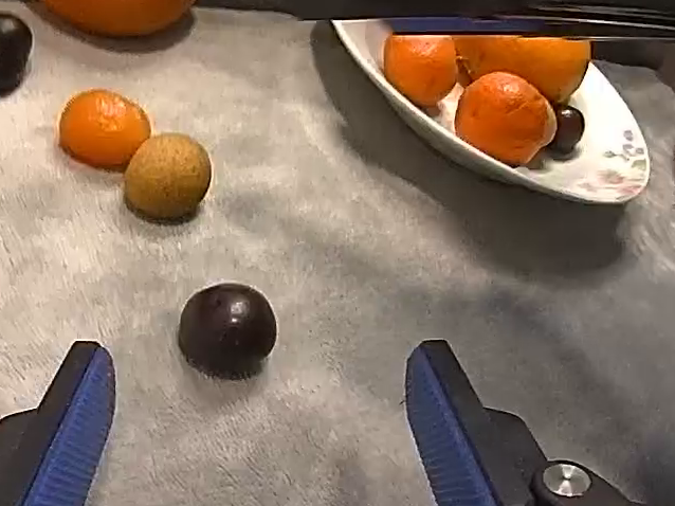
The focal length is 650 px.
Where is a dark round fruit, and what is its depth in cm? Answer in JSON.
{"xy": [223, 322], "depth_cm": 16.0}
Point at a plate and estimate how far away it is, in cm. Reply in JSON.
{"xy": [605, 168], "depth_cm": 27.8}
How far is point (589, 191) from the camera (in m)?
0.250
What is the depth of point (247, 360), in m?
0.163
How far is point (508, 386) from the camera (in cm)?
19.3
